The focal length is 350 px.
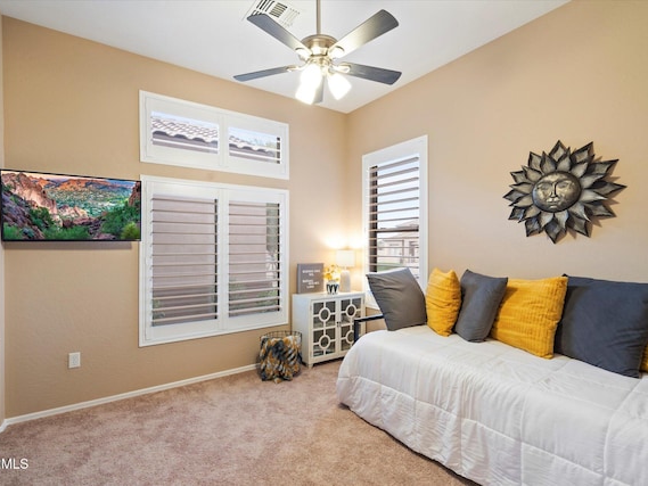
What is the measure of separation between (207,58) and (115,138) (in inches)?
44.3

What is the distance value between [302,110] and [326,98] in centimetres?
33

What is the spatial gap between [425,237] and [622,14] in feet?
7.00

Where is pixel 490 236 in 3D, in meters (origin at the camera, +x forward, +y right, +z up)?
(3.10, 1.46, 0.06)

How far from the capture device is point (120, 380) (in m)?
3.01

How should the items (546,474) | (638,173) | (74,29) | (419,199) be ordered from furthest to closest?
(419,199)
(74,29)
(638,173)
(546,474)

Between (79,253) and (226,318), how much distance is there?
146 cm

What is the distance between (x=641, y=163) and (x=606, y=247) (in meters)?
0.57

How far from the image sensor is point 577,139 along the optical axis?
2571 millimetres

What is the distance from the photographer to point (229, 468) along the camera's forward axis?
210 centimetres

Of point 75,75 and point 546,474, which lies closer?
point 546,474

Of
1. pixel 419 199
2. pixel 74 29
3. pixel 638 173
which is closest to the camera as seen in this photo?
pixel 638 173

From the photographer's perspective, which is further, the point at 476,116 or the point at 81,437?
the point at 476,116

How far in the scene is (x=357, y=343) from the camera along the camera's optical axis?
2831 mm

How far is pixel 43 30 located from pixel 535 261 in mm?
4337

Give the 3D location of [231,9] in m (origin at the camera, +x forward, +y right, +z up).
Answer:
(2.55, -0.69, 1.74)

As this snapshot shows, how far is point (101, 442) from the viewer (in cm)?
235

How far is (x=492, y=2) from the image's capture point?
2.57 metres

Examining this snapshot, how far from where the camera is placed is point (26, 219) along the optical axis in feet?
8.41

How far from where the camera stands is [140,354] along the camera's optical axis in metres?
3.12

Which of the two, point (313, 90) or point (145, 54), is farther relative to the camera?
point (145, 54)

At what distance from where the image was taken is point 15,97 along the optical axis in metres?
2.60

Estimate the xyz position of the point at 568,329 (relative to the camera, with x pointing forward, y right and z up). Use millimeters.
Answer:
(2264, 1555, -550)
